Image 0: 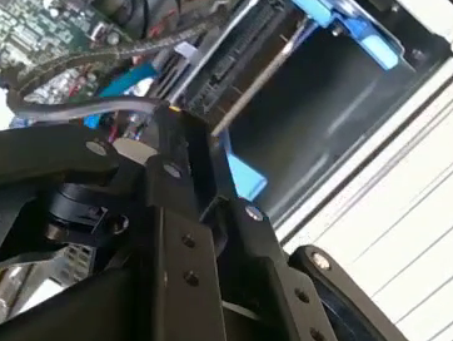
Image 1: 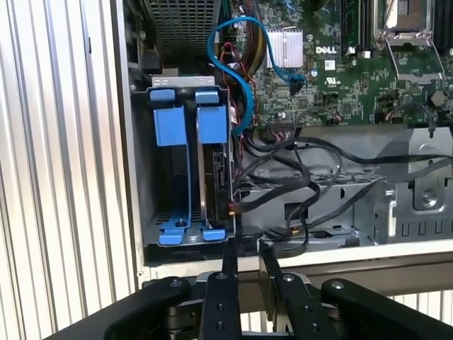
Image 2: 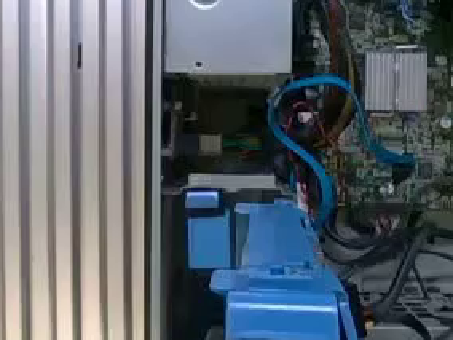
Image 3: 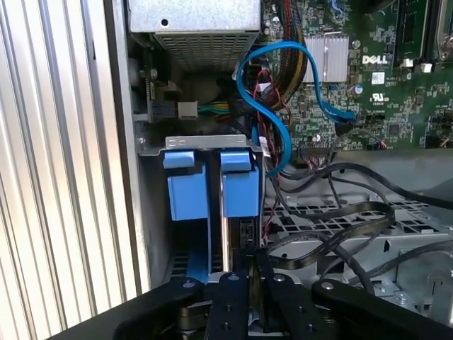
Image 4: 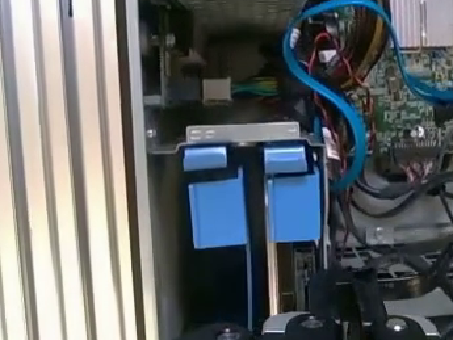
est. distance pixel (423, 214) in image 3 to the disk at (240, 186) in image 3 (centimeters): 22.8
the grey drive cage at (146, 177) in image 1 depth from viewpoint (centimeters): 24.3
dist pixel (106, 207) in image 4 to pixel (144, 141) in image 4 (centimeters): 18.1
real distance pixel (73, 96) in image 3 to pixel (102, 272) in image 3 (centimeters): 19.9
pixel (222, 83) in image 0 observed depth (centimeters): 20.5
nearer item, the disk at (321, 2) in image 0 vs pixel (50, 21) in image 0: disk at (321, 2) in image 0
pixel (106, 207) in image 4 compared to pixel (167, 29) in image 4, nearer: pixel (167, 29) in image 4
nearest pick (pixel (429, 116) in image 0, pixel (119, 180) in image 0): pixel (119, 180) in image 0
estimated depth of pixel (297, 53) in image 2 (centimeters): 42.7
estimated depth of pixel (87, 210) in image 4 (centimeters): 36.5
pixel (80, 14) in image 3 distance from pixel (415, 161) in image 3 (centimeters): 39.4
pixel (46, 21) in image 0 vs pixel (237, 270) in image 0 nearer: pixel (237, 270) in image 0
